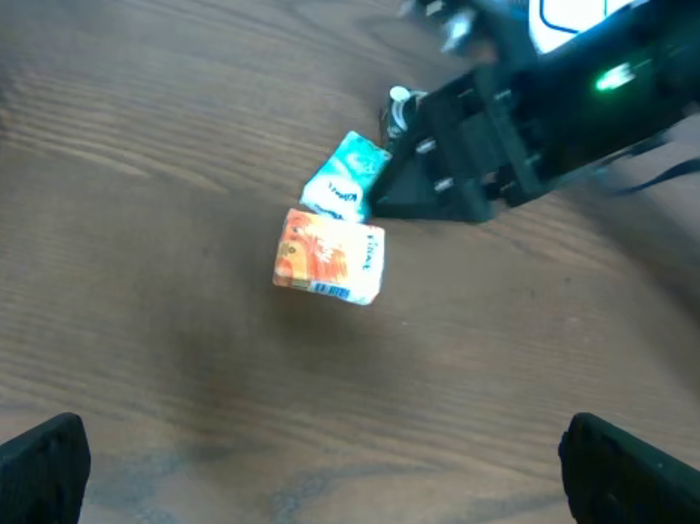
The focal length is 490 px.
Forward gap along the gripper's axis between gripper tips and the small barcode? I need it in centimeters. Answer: Around 23.1 centimetres forward.
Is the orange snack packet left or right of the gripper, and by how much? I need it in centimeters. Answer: My estimate is 0.5 centimetres right.
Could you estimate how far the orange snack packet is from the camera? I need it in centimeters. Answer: Roughly 34.1 centimetres.
